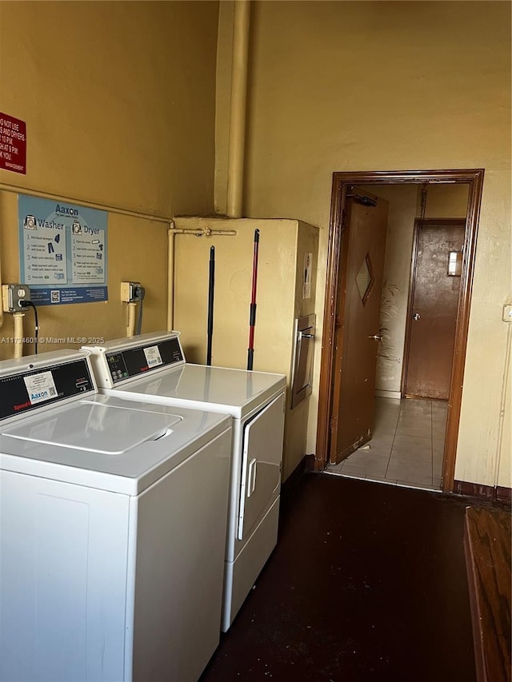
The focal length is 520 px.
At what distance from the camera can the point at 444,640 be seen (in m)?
2.06

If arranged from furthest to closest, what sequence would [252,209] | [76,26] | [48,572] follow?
[252,209] > [76,26] > [48,572]

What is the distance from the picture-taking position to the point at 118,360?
213 centimetres

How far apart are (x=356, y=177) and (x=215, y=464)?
91.6 inches

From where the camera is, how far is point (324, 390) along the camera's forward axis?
3.56m

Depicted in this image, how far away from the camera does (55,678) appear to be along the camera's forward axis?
53.7 inches

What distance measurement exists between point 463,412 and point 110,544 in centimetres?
266

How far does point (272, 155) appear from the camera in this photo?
11.4 feet

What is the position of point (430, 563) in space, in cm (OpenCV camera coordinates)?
(87, 112, 258)

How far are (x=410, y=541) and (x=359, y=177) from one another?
221 cm

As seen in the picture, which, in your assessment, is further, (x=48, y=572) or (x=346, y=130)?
(x=346, y=130)

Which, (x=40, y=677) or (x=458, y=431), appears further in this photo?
(x=458, y=431)

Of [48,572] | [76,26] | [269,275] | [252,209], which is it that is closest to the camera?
[48,572]

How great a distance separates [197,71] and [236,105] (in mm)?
313

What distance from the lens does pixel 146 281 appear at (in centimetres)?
282

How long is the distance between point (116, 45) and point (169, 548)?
7.27 feet

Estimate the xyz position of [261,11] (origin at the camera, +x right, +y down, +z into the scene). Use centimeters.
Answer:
(3, -215, 337)

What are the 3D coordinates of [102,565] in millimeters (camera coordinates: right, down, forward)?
(-381, 556, 1274)

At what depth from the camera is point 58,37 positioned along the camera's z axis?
203 cm

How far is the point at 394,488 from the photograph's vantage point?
343cm

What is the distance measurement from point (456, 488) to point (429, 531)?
0.59m

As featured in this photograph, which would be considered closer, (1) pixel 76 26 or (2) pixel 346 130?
(1) pixel 76 26

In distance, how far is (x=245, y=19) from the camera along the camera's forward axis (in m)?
3.12
